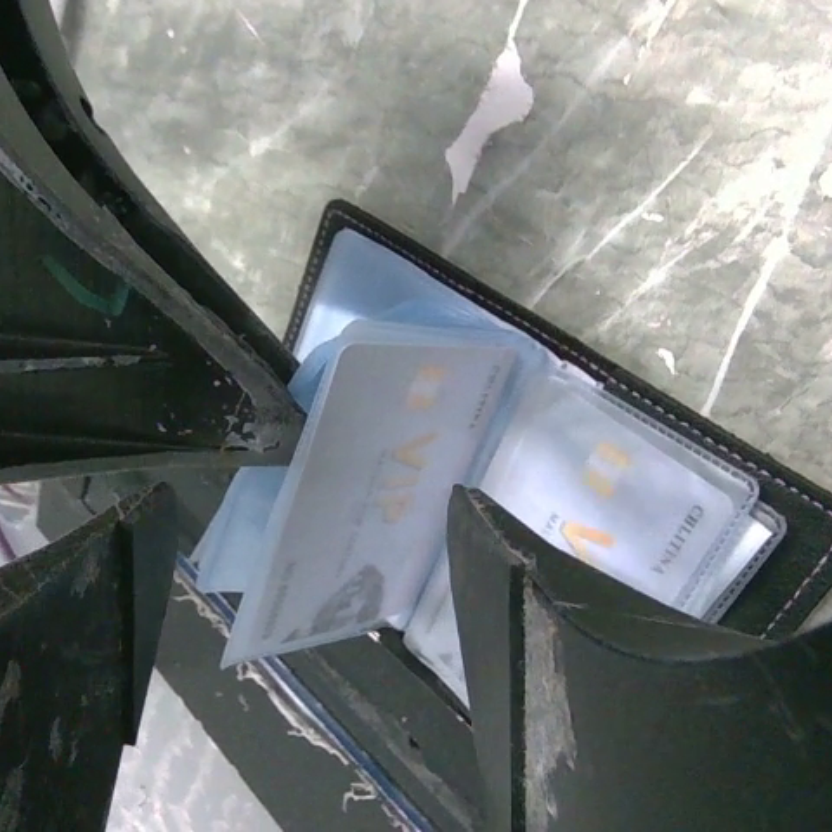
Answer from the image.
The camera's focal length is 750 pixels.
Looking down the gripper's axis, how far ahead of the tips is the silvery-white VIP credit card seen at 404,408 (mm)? About 28 mm.
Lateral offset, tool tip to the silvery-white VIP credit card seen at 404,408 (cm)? It's 2.0 cm to the right.
